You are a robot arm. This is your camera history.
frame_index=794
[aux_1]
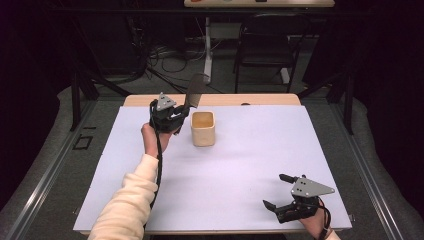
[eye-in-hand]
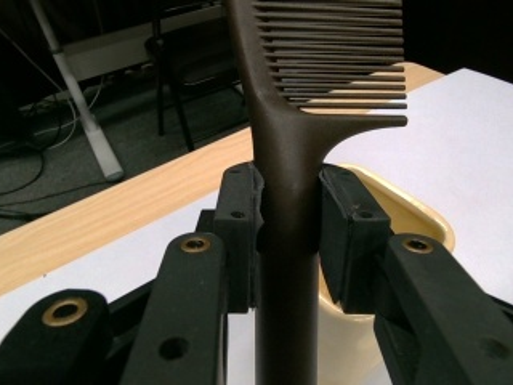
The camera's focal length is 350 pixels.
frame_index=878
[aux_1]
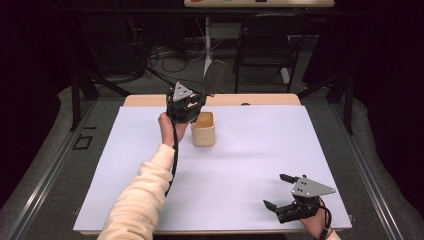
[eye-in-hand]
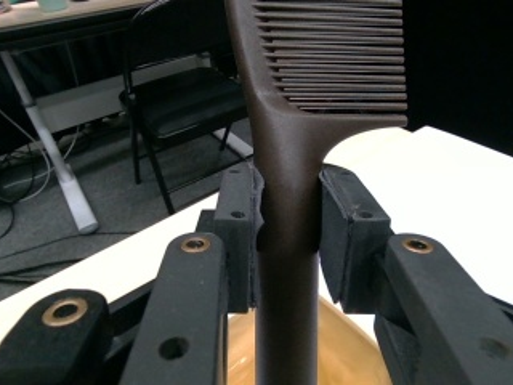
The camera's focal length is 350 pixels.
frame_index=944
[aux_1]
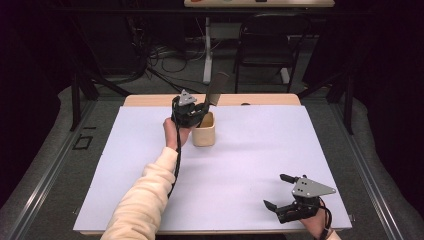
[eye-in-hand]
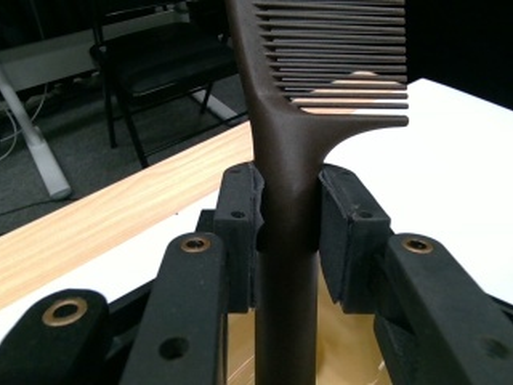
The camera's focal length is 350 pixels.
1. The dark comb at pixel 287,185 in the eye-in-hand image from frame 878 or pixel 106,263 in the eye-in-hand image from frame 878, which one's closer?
the dark comb at pixel 287,185 in the eye-in-hand image from frame 878
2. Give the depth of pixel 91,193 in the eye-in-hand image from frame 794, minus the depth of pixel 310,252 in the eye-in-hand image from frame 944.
47.2 inches
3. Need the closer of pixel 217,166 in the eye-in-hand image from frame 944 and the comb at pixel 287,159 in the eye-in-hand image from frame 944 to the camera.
the comb at pixel 287,159 in the eye-in-hand image from frame 944
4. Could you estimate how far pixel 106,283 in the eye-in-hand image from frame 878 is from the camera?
approximately 14.0 inches
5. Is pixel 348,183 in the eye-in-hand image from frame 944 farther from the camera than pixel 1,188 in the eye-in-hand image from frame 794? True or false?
false
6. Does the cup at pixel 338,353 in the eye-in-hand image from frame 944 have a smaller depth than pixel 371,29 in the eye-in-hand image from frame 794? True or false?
false
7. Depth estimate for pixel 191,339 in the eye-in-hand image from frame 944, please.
approximately 2.0 inches
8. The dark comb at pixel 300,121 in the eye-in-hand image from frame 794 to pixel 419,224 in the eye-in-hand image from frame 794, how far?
approximately 4.5 inches
